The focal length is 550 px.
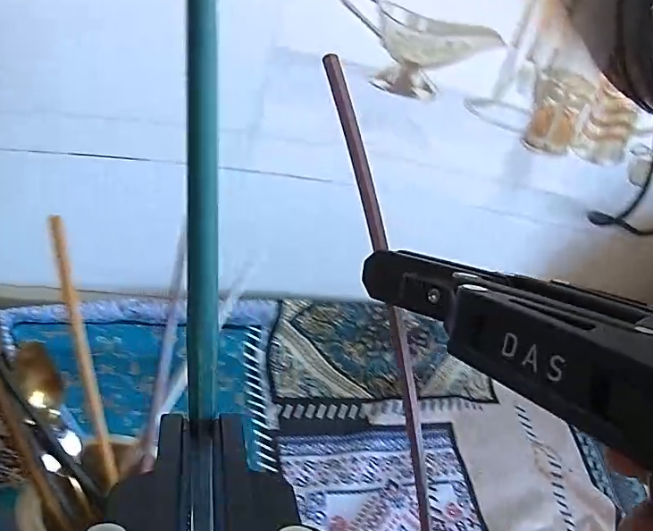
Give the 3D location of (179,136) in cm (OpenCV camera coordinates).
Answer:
(-9.8, -8.9, 35.9)

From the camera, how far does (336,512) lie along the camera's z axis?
0.384 meters

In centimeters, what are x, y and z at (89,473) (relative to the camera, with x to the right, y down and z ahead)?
(-12.5, 11.4, 26.2)

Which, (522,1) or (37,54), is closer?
(37,54)

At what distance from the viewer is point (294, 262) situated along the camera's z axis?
1.492 ft

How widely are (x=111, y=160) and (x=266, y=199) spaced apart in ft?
0.390

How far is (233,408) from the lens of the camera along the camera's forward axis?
43.2cm

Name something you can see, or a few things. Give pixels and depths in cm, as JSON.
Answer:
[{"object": "spoons", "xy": [62, 434], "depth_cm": 25.0}]

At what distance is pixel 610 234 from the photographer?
20.62 inches

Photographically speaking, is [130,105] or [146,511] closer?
[146,511]

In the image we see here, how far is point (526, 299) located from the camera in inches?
5.27

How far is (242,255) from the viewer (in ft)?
1.436

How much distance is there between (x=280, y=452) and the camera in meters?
0.412

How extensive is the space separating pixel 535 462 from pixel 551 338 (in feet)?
1.435

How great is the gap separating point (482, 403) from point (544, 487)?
4.24 inches

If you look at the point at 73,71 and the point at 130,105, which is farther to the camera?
the point at 130,105

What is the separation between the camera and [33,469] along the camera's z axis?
0.227m

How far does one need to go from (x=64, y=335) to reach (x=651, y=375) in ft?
1.398
